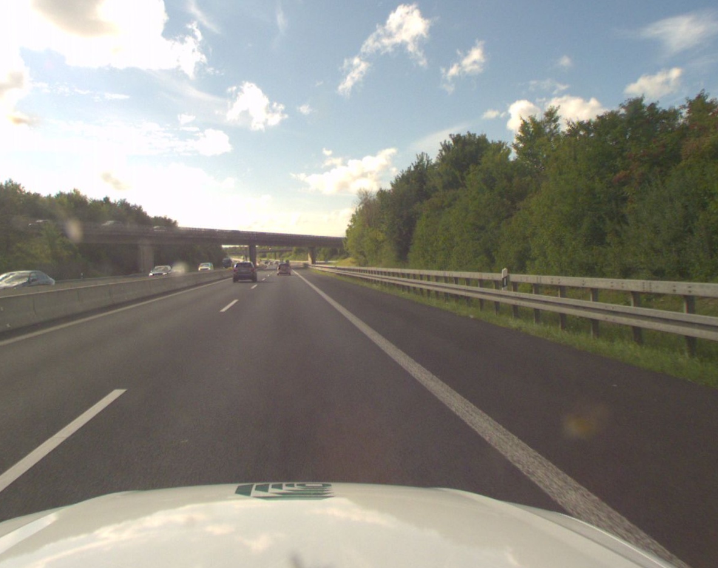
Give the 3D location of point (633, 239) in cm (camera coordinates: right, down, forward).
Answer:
(711, -122, 1687)

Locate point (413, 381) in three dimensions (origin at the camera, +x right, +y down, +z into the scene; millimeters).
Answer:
(622, 1217, 7743)

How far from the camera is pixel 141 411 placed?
6.02 m

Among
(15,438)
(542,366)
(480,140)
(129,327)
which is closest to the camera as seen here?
(15,438)

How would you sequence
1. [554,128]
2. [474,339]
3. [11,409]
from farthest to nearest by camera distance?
1. [554,128]
2. [474,339]
3. [11,409]

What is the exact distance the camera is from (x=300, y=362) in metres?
9.08

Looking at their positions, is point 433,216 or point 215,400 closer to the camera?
point 215,400

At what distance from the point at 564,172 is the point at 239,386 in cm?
1774

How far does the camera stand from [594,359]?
9589 mm

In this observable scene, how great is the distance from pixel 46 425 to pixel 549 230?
1839 cm

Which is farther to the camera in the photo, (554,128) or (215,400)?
(554,128)

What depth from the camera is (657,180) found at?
15970 mm

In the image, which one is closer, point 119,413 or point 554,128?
point 119,413

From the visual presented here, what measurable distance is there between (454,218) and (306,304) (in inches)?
504

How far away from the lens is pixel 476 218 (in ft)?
88.6

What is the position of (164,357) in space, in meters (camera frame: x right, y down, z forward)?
(-3.30, 1.22, 9.53)

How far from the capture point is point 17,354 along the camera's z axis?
960 cm

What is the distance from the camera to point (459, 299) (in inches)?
848

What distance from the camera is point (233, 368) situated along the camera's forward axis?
28.1 feet

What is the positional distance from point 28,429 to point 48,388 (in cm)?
193

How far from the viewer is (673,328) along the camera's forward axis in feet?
30.3

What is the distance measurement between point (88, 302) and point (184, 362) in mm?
12109

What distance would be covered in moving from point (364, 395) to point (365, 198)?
6752cm
